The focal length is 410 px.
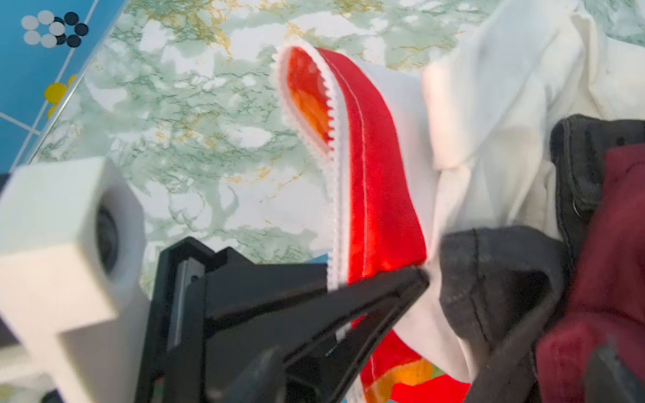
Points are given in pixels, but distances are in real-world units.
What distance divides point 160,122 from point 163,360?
1.379 feet

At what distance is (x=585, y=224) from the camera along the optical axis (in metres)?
0.184

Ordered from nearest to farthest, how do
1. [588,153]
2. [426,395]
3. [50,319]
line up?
[50,319], [588,153], [426,395]

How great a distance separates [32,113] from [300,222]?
0.460 meters

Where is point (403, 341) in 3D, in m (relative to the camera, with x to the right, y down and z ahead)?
(0.044, 0.068, 0.222)

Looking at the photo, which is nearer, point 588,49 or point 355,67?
point 355,67

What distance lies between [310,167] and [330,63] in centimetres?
29.0

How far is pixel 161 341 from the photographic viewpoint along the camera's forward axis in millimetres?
182

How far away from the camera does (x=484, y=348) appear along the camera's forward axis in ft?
0.616

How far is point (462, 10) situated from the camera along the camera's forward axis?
15.70 inches

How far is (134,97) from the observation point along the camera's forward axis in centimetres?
57.4

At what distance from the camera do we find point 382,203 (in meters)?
0.160

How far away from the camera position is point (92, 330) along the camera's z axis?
0.145m

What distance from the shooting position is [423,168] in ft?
0.560

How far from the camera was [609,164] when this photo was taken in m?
0.171

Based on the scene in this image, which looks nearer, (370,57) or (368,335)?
(368,335)

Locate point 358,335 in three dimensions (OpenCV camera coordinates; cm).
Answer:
(1.8, 5.2, 18.5)

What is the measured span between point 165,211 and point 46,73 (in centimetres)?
30.9

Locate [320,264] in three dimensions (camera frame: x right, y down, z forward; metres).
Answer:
(0.002, 0.023, 0.176)

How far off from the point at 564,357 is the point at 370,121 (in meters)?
0.108

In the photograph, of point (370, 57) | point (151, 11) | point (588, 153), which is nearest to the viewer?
point (588, 153)
